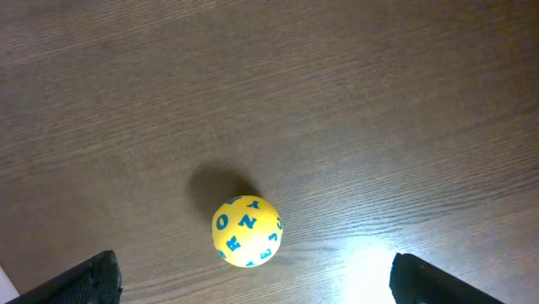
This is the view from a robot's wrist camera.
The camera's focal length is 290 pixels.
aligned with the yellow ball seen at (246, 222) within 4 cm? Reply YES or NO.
NO

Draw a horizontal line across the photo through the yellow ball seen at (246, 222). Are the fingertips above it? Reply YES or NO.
NO

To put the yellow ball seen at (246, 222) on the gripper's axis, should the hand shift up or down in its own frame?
down

